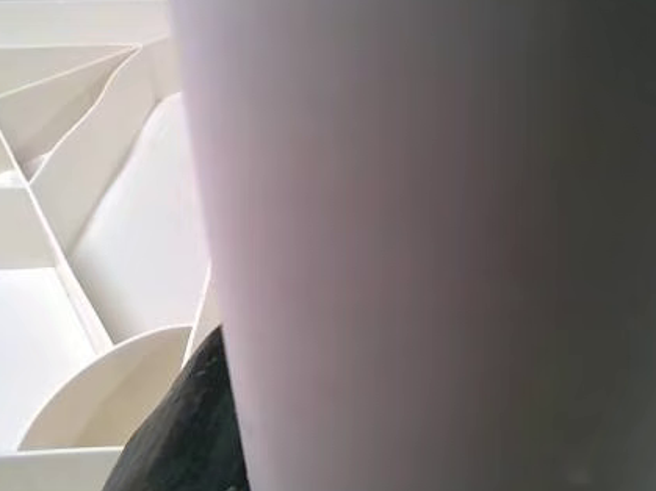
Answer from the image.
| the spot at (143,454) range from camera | 6 centimetres |
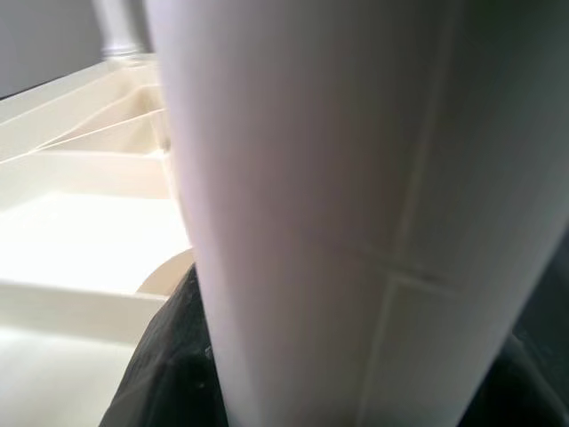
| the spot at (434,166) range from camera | 4 centimetres |
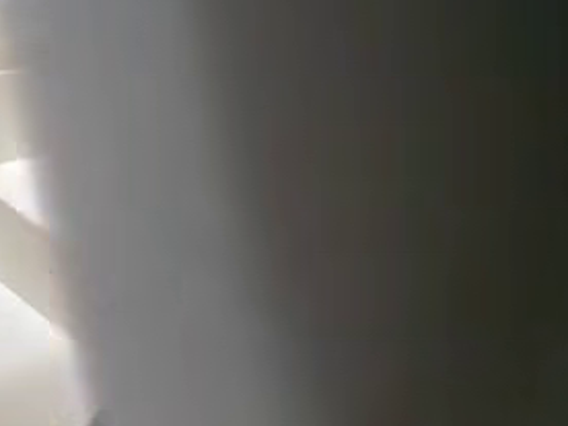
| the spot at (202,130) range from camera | 5 centimetres |
